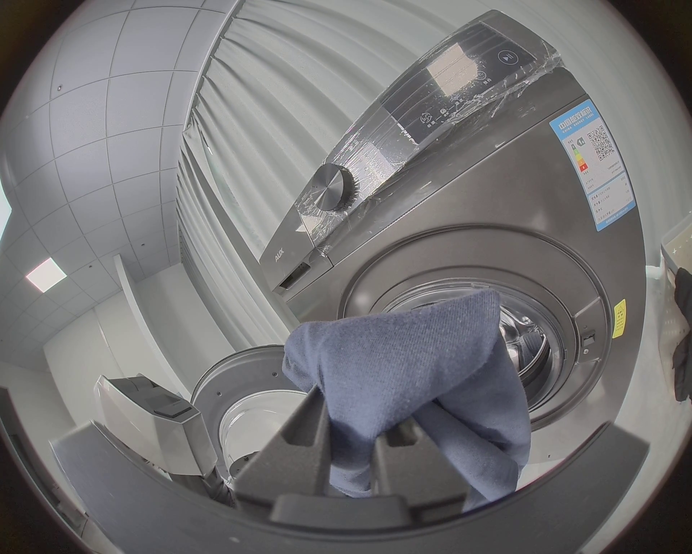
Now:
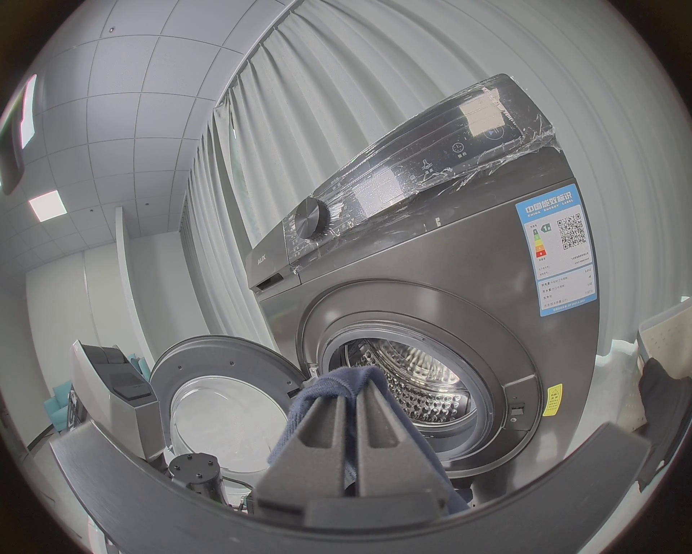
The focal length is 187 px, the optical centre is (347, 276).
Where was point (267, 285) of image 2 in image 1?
[292, 281]
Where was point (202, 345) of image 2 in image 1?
[237, 364]
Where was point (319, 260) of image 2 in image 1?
[351, 231]
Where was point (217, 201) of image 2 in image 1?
[210, 220]
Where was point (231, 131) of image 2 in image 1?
[205, 149]
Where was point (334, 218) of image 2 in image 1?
[360, 178]
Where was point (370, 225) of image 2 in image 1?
[406, 173]
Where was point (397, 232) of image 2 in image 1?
[438, 174]
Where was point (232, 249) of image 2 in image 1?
[238, 264]
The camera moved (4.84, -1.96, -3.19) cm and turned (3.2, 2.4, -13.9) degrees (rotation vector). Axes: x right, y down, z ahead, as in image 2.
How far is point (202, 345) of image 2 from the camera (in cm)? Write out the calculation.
In image 1: (237, 364)
Lens distortion: too large to triangulate
Depth ≈ 32.2 cm
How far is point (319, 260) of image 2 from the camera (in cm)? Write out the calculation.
In image 1: (351, 231)
Lens distortion: small
With the camera's turn undone = (351, 231) rotated by (-3.2, -2.4, 13.9) degrees = (353, 243)
Disparity in x = 353 − 319 = 34 px
Pixels from centre = 353 − 347 = 6 px
Depth = (focal length × move right − pixels from centre × move ahead) / disparity = (187 × 4.84 − 6 × (-3.19)) / 34 = (905.08 − (-19.14)) / 34 = 924.22 / 34 = 27.2 cm
